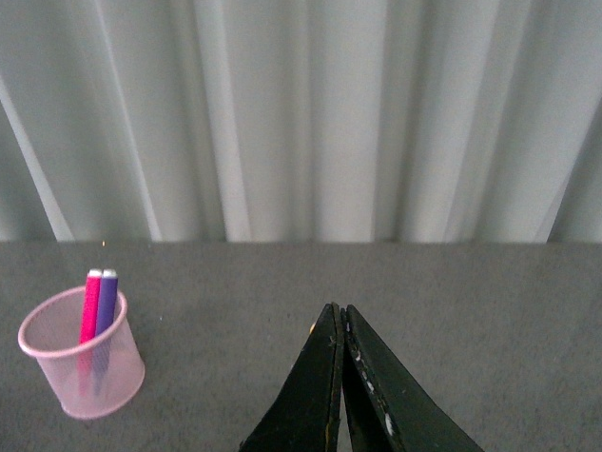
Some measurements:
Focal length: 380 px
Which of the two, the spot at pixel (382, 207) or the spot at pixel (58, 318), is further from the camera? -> the spot at pixel (382, 207)
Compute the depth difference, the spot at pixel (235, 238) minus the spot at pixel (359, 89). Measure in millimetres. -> 137 millimeters
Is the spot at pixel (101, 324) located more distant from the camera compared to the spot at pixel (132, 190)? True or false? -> false
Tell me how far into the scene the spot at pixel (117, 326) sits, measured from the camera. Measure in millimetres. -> 338 millimeters
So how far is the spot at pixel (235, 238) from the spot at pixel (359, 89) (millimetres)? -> 315 millimeters
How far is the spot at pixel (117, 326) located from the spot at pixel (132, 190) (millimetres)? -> 347 millimeters
